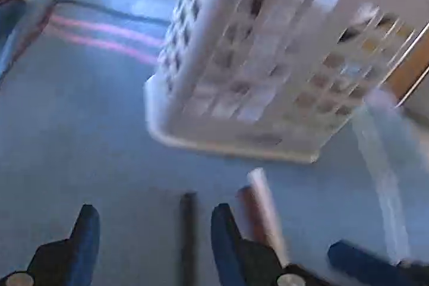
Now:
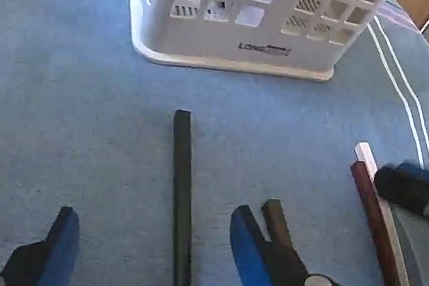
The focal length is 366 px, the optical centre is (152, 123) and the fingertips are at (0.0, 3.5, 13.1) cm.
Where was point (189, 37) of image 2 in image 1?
[197, 128]
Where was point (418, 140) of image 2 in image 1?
[386, 217]
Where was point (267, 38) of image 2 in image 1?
[264, 129]
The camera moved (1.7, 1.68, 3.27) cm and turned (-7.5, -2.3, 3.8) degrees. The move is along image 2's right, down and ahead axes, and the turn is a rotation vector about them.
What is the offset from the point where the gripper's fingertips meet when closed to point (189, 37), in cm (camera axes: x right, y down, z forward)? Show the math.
In image 1: (197, 128)
Lens distortion: small
With the camera's turn undone = (197, 128) rotated by (7.5, 2.3, -3.8) degrees = (211, 76)
Shift in y = 76 - 37 = 39 px
Pixels from centre = 76 - 123 = -47 px
Depth = (focal length * move down - pixels from centre * move ahead) / shift = (366 * 1.68 - (-47) * 3.27) / 39 = (614.88 - (-153.69)) / 39 = 768.57 / 39 = 19.7 cm
Right of the camera = (x - centre x) * depth / focal length = (189 - 152) * 19.7 / 366 = 2.0 cm
Down from the camera = (y - centre y) * depth / focal length = (37 - 123) * 19.7 / 366 = -4.6 cm
Offset = (right, down, depth) - fingertips = (2.0, -4.6, 19.7) - (0.0, 3.5, 13.1) = (2.0, -8.1, 6.6) cm
Between the fingers? no
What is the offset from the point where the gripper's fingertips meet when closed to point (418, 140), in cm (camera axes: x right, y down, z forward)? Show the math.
In image 1: (386, 217)
Lens distortion: too large to triangulate
Depth by eye ~ 20.3 cm
Right of the camera ~ 18.4 cm
Down from the camera ~ 1.1 cm
Offset = (right, down, depth) - fingertips = (18.4, 1.1, 20.3) - (0.0, 3.5, 13.1) = (18.4, -2.4, 7.2) cm
Between the fingers? no
